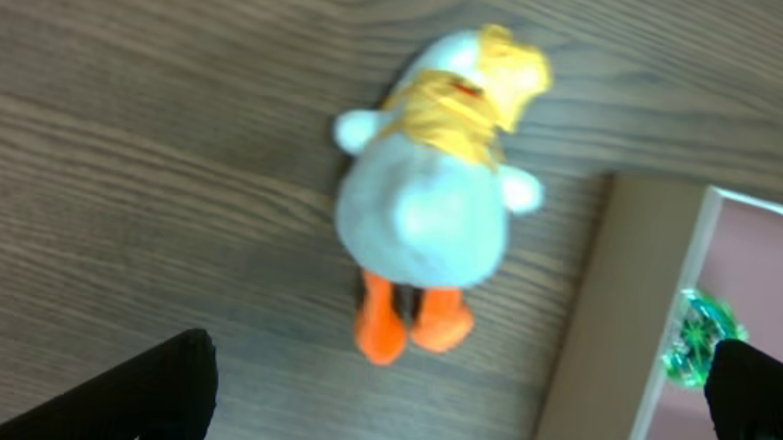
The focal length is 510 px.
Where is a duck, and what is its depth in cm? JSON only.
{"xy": [434, 192], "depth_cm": 20.2}
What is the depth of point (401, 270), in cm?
21.5
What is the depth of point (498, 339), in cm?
28.6
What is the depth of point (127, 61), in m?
0.245
